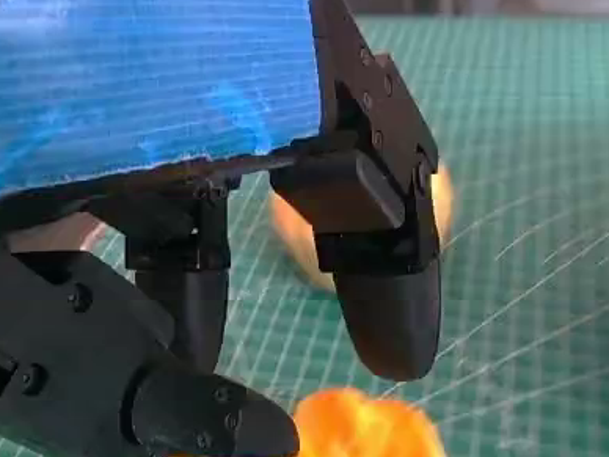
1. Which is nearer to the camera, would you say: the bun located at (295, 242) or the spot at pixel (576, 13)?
The nearer one is the bun located at (295, 242).
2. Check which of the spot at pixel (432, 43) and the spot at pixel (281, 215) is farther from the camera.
My answer is the spot at pixel (432, 43).
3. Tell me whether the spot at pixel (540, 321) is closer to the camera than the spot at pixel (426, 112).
yes
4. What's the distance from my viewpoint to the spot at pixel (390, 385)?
Somewhere near 23.1 cm.
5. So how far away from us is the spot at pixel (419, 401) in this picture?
Around 22.4 cm.
